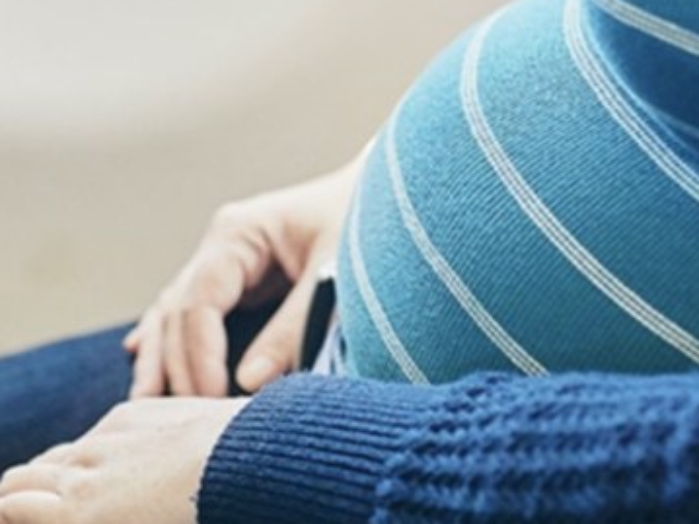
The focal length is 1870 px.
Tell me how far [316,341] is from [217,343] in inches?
3.1

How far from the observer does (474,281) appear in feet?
2.72

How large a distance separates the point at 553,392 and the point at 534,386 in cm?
1

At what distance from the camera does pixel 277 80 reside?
156cm

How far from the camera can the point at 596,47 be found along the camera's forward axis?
83 centimetres

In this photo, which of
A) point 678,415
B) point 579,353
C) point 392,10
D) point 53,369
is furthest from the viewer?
point 392,10

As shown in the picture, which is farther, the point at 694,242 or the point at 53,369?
the point at 53,369

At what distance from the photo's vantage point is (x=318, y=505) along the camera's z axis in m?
0.76

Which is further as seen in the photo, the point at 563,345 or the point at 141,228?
the point at 141,228

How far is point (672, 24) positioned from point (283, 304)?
0.46 meters

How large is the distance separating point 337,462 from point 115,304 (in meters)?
0.94

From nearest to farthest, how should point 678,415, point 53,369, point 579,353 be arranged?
point 678,415, point 579,353, point 53,369

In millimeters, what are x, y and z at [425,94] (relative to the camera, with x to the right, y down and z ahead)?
(38, -84, 939)

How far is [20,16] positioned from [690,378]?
98 centimetres

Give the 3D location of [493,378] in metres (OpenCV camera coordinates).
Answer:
(0.06, 0.05, 0.76)

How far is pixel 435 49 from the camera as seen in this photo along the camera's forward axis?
154 centimetres

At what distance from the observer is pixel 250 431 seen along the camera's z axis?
0.82 meters

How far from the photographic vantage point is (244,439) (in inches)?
32.0

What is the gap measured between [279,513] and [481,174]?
18 centimetres

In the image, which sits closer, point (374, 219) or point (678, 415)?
point (678, 415)

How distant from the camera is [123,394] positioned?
1131 millimetres

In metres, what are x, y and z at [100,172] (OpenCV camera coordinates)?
(-0.22, -0.08, 1.61)

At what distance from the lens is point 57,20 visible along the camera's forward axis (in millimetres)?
1553
